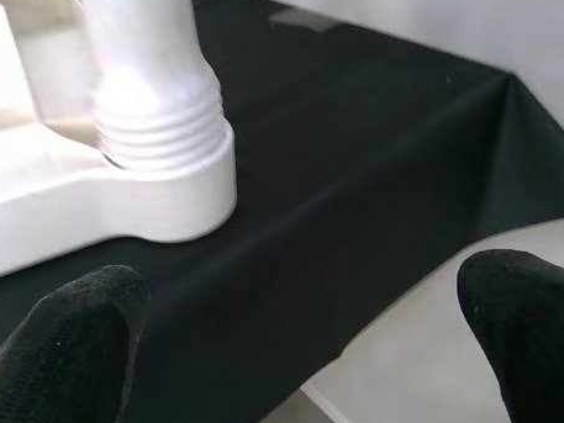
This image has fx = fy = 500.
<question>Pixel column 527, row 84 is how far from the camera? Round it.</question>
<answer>0.36m</answer>
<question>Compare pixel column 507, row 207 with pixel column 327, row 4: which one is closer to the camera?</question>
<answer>pixel column 507, row 207</answer>
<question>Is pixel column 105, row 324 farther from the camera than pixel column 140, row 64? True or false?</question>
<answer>false</answer>
